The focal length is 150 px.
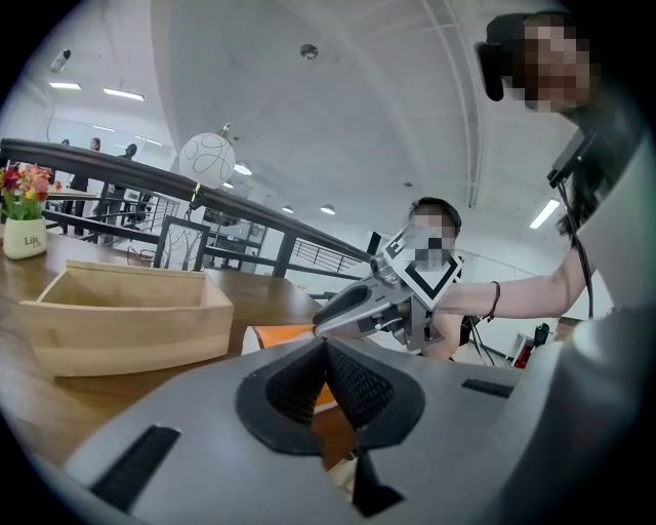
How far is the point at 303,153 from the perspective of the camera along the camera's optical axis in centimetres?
329.7

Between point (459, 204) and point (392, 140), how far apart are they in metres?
2.528

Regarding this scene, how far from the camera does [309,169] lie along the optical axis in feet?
12.672

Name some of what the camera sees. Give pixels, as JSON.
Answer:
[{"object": "pack", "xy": [278, 334]}]

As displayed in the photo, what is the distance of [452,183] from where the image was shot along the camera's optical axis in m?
2.707

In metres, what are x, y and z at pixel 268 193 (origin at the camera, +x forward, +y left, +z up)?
(5.463, 2.212, 2.631)

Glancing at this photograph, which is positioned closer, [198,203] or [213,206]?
[198,203]

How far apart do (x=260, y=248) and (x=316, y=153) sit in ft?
13.338

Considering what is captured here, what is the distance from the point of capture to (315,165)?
3656mm

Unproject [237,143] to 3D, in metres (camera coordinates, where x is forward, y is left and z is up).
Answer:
(3.125, 2.306, 3.103)

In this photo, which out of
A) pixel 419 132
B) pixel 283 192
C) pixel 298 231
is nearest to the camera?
pixel 298 231

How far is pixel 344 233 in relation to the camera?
19.697 ft

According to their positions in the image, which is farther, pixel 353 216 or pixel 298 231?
pixel 353 216

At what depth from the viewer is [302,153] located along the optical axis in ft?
10.843

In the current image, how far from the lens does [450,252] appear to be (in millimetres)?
145

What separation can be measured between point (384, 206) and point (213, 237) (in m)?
6.531

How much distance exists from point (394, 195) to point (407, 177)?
0.748m

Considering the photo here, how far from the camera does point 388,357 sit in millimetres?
72
